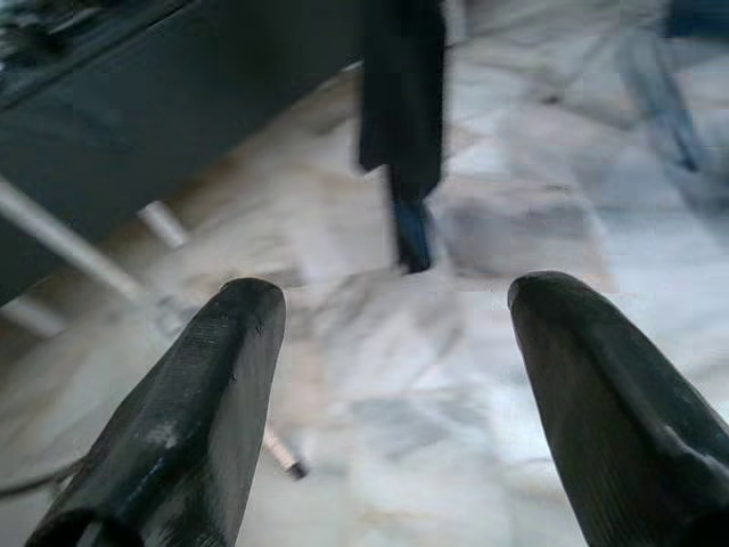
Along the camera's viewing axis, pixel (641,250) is 938 mm out.
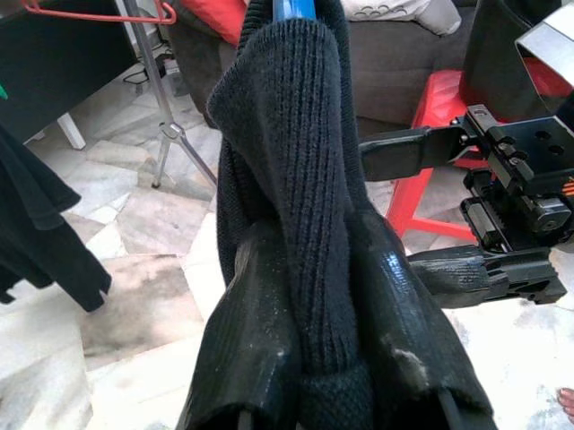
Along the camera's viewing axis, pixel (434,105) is 929 mm out.
